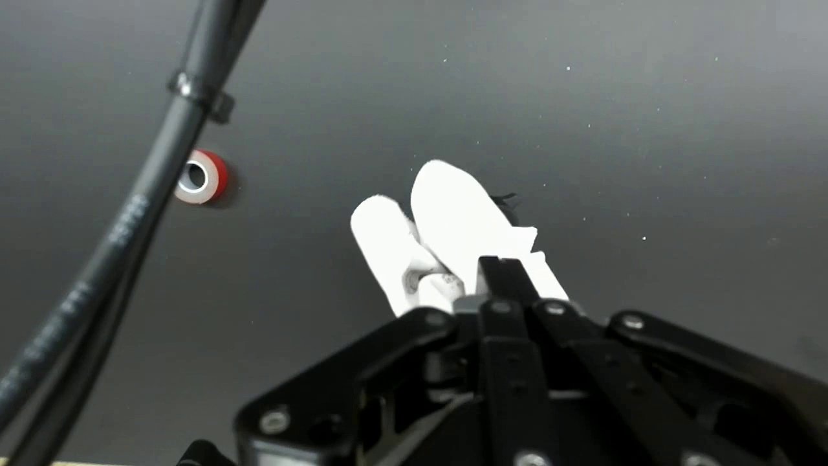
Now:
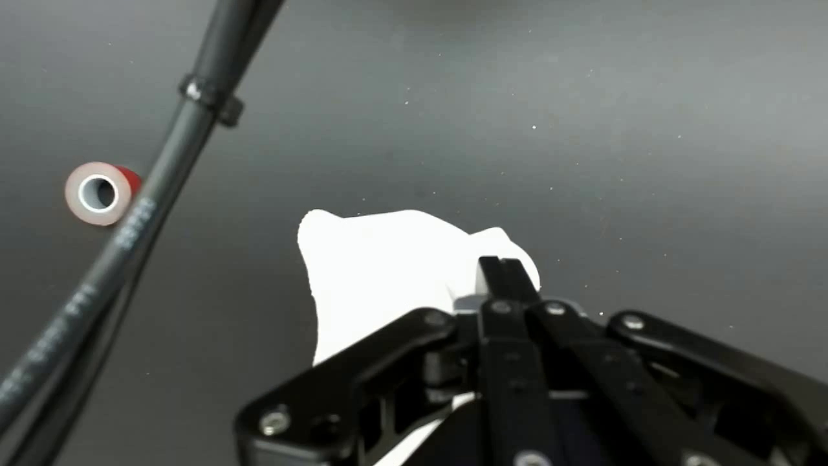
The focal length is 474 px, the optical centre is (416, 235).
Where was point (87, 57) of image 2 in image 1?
[162, 57]
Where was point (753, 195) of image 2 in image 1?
[796, 108]
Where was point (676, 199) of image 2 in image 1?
[715, 121]
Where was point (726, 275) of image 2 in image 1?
[768, 190]
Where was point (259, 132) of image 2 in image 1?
[316, 106]
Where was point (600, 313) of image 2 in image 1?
[643, 237]
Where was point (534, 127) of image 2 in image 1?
[568, 68]
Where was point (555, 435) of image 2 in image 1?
on the gripper
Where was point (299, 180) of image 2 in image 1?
[356, 145]
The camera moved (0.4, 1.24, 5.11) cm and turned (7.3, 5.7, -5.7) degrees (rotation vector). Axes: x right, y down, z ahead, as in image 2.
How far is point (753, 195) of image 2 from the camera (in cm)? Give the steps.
In image 1: (796, 108)
Lens distortion: small
Corrected for the turn = (796, 108) rotated by (-7.3, -5.7, 5.7) degrees = (724, 210)
Shift in x = 724 - 753 = -29 px
Pixels from centre = 724 - 416 = 308 px
Depth = (focal length * move right - pixels from centre * move ahead) / shift = (474 * 0.4 - 308 * 5.11) / (-29) = (189.6 - 1573.88) / (-29) = -1384.28 / (-29) = 47.7 cm
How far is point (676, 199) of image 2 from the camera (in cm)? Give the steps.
In image 1: (715, 121)
Lens distortion: small
Corrected for the turn = (715, 121) rotated by (-7.3, -5.7, 5.7) degrees = (654, 213)
Shift in x = 654 - 676 = -22 px
Pixels from centre = 654 - 416 = 238 px
Depth = (focal length * move right - pixels from centre * move ahead) / shift = (474 * 0.4 - 238 * 5.11) / (-22) = (189.6 - 1216.18) / (-22) = -1026.58 / (-22) = 46.7 cm
